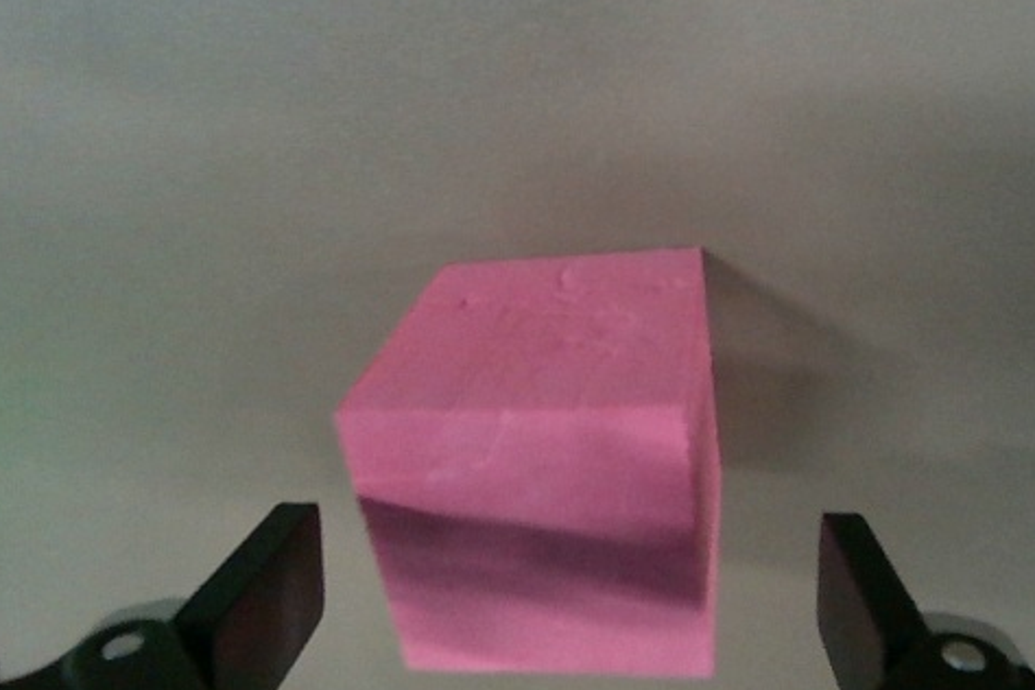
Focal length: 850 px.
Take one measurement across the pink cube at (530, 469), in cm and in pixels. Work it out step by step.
Physical span ≈ 7.9 cm
Edges: (516, 259), (544, 671)
Span in pixels = √((544 - 516)² + (671 - 259)²) = 413 px
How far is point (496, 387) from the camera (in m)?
0.14
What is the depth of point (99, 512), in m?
0.24
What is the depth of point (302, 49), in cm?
17.5
